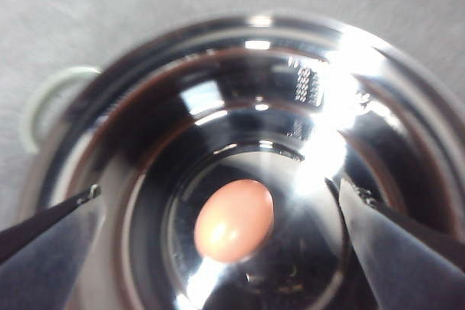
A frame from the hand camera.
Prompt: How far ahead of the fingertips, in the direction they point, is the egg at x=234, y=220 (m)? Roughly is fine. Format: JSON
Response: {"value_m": 0.06}

